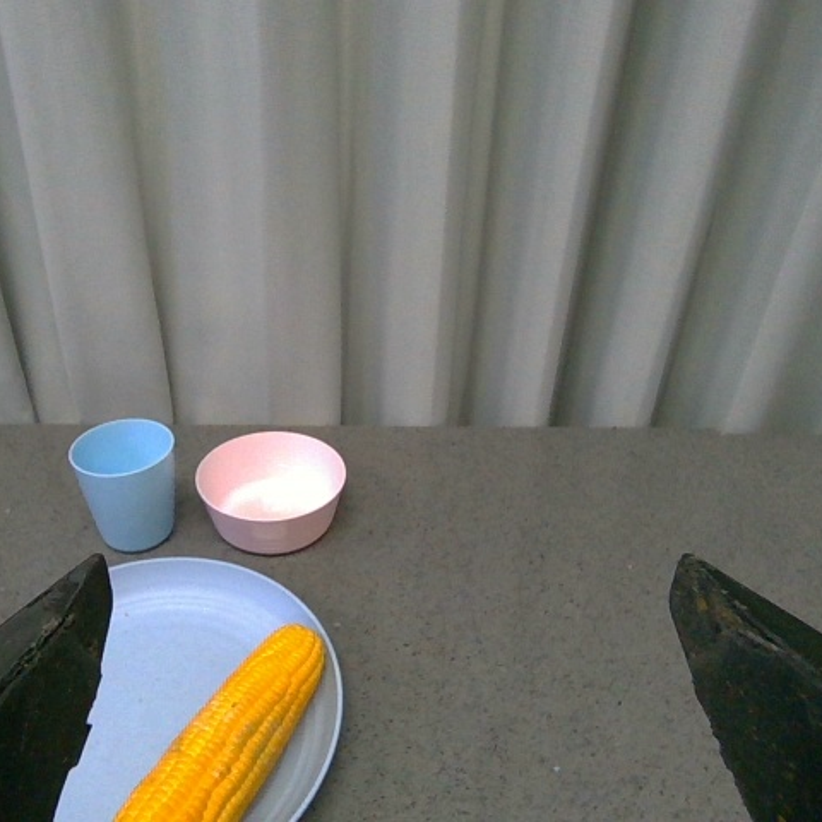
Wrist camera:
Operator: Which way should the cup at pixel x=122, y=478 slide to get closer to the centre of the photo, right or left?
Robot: right
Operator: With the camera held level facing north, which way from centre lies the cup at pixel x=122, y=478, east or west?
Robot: west
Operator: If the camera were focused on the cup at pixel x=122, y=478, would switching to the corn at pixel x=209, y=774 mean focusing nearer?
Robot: yes
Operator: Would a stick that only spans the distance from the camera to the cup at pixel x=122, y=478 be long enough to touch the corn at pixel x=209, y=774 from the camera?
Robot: yes
